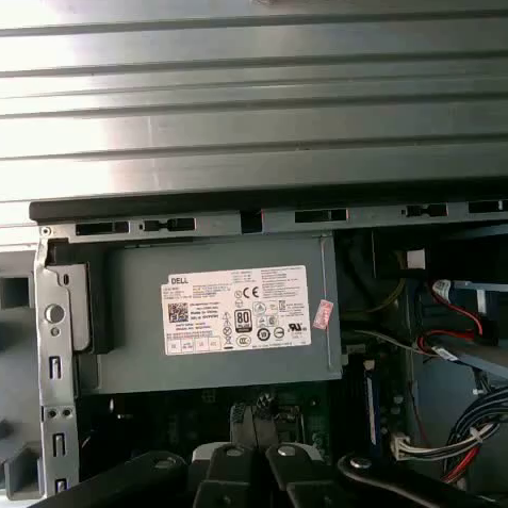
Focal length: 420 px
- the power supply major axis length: 10.9 cm
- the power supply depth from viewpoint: 22.2 cm
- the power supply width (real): 7.6 cm
